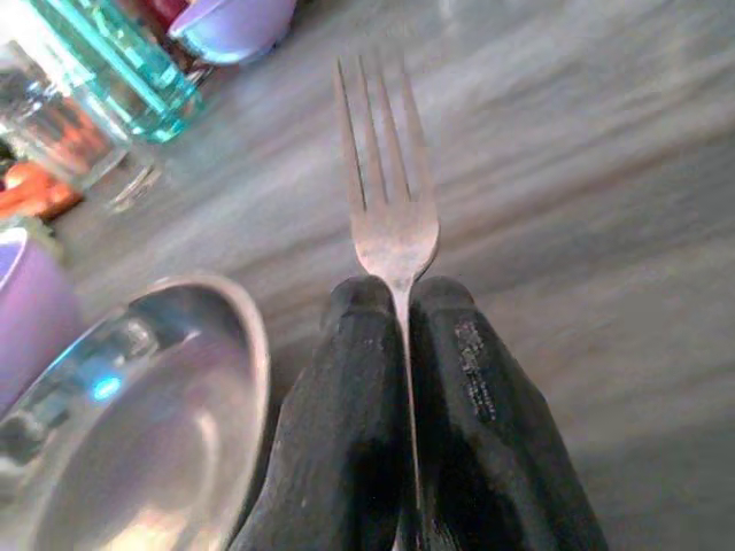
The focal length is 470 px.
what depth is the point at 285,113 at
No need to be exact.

30 centimetres

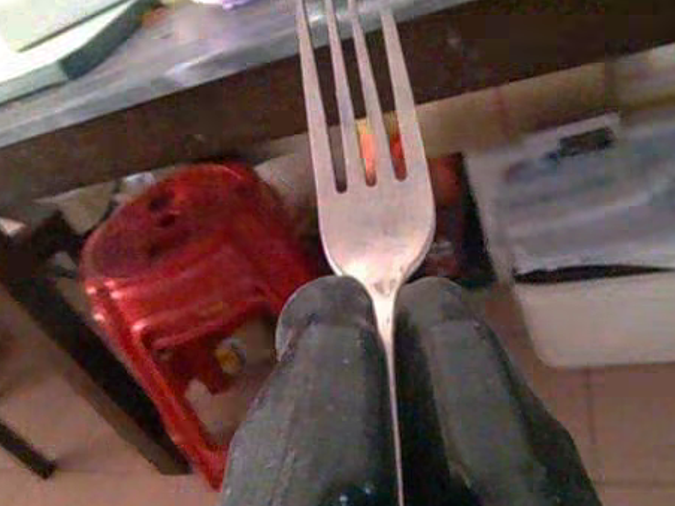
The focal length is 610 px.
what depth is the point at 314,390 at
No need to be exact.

7 centimetres

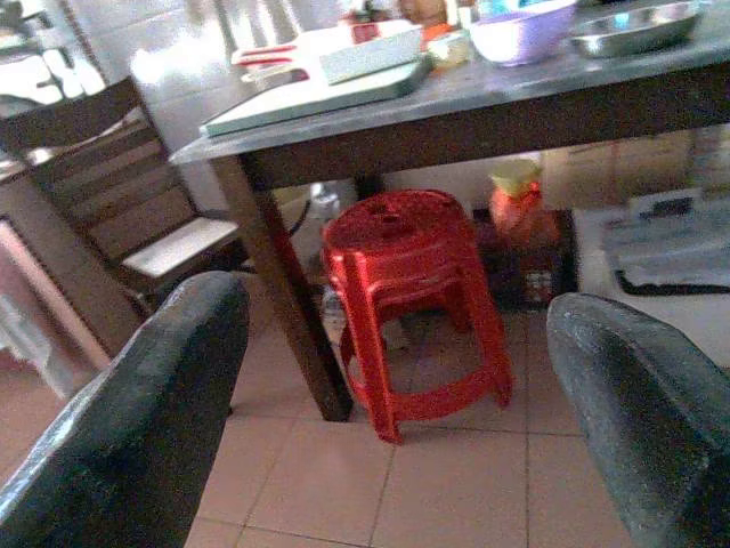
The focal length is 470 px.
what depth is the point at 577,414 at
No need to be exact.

9 centimetres

